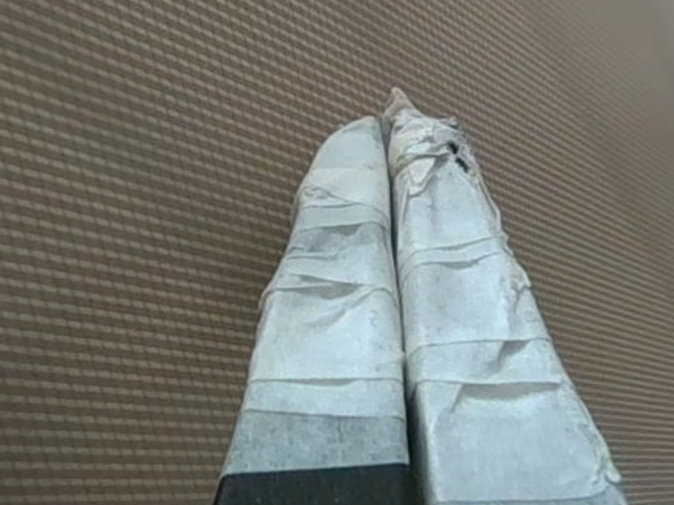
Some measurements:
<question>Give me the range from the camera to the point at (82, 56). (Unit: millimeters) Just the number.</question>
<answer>130</answer>
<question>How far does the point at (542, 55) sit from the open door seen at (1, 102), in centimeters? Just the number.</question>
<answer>14.1</answer>
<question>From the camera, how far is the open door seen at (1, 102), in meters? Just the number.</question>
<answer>0.122</answer>
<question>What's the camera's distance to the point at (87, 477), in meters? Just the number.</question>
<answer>0.133</answer>
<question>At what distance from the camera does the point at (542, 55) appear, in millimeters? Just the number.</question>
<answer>214</answer>
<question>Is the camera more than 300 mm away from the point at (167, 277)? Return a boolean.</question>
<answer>False</answer>
